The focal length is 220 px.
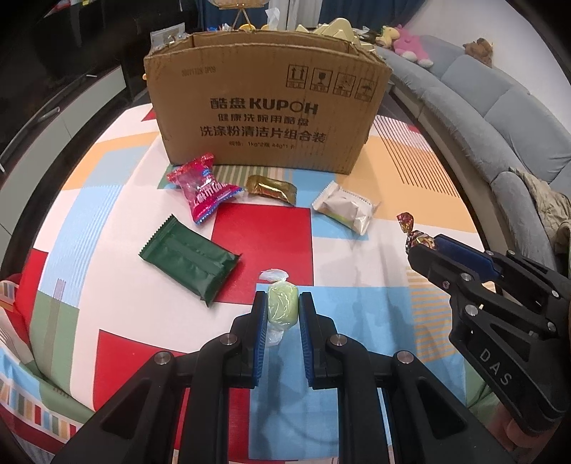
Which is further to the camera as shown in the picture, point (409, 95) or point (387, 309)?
point (409, 95)

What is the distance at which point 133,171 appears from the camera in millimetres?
245

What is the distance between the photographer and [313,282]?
0.629 ft

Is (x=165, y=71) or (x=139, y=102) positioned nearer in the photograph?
(x=165, y=71)

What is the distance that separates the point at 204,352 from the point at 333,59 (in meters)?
0.217

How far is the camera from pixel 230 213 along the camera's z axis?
0.220 m

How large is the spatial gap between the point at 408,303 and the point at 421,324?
27 mm

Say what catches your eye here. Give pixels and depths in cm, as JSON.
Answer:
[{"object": "pale green wrapped candy", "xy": [281, 303], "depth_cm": 12.0}, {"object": "pink packet", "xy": [203, 187], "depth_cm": 19.9}, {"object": "open cardboard box", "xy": [264, 106], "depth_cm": 18.2}, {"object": "white packet", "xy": [344, 207], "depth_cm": 20.8}, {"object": "green packet", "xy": [187, 258], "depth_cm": 18.1}, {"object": "gold packet", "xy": [272, 188], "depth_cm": 22.2}]

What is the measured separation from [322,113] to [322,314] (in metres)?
0.188

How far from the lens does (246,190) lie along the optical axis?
0.731 ft

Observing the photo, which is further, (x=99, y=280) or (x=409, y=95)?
(x=409, y=95)

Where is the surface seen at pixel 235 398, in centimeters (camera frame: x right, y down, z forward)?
(-3.7, 12.1, 13.6)

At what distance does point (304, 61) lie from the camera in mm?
138

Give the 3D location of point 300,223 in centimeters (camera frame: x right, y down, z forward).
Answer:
(1.8, -1.9, 22.1)

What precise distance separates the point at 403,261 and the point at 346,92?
0.181m

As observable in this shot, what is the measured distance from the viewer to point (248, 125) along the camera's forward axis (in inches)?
7.94

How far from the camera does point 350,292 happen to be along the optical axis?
18.9cm

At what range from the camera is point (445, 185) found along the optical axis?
294mm
